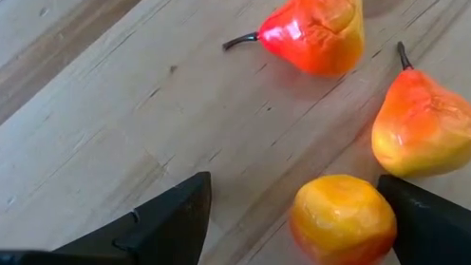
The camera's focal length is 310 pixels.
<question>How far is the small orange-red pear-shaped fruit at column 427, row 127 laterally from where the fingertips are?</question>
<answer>37 millimeters right</answer>
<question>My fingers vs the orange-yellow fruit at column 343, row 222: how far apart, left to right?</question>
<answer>11 millimeters right</answer>
